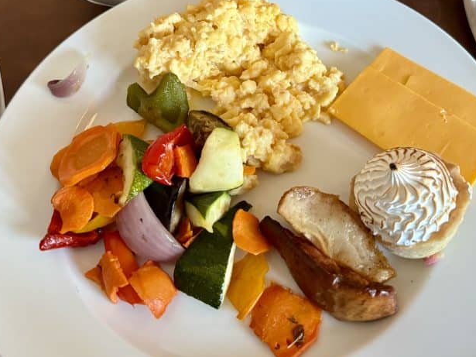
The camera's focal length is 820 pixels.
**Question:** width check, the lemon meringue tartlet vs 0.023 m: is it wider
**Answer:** Yes.

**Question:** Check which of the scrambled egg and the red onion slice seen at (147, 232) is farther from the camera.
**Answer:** The scrambled egg.

